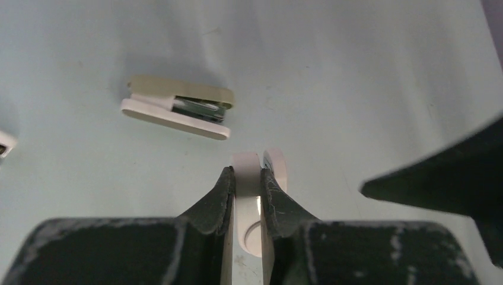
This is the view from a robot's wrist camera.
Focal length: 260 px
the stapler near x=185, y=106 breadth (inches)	1.8
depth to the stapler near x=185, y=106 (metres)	0.252
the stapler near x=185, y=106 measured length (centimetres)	9.0
